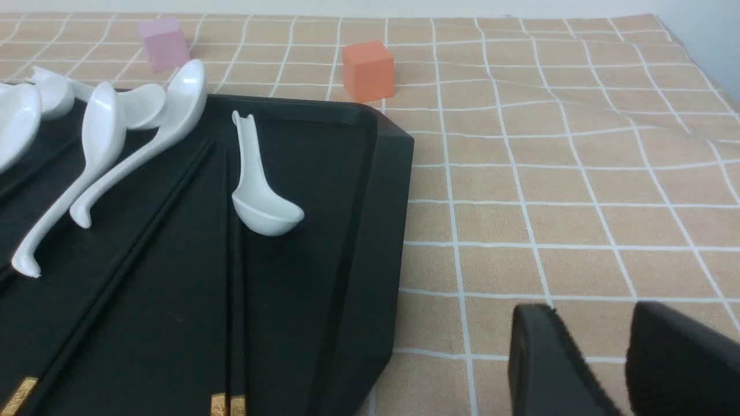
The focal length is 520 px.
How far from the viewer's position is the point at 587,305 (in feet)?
0.935

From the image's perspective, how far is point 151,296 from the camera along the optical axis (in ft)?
0.931

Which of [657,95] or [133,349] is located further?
[657,95]

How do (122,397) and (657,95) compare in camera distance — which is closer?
(122,397)

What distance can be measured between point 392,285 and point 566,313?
0.099 m

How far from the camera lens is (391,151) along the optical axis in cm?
34.4

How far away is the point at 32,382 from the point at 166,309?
6.5cm

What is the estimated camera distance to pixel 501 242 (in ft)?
1.060

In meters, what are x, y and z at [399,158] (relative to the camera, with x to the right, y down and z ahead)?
(0.012, -0.039, 0.339)

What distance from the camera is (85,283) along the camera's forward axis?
29.1 centimetres

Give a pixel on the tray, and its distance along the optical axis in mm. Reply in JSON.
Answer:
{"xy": [370, 231], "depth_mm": 285}

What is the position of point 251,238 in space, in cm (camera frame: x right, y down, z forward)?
(-7.9, 1.3, 31.8)

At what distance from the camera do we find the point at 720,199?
34.6 cm

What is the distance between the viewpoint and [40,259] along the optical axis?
1.006 ft

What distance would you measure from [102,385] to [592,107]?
1.305 ft

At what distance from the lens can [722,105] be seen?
1.488ft

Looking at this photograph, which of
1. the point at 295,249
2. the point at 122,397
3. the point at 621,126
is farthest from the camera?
the point at 621,126

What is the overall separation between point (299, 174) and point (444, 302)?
0.461 feet
